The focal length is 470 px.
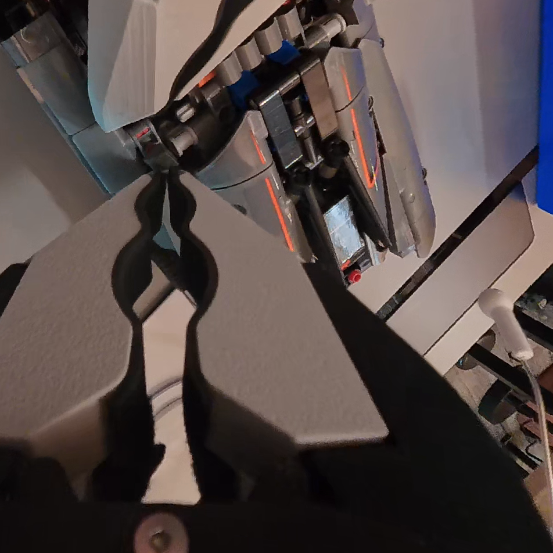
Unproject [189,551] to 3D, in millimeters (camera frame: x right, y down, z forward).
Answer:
(-10, 29, 53)

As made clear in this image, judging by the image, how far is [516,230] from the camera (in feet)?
1.496

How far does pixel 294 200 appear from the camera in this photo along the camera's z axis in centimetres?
17.0

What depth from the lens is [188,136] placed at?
144 mm

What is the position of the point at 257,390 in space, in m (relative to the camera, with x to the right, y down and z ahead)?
(-0.004, 0.017, 0.074)

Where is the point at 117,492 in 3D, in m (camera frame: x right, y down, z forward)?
(-0.099, 0.128, 0.283)

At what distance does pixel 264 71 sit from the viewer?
0.477 ft

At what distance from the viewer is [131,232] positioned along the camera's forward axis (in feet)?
0.323

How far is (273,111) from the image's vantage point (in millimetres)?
141

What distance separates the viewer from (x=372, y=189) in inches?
7.61

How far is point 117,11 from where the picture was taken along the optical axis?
2.91 inches

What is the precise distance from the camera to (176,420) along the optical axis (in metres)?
0.294
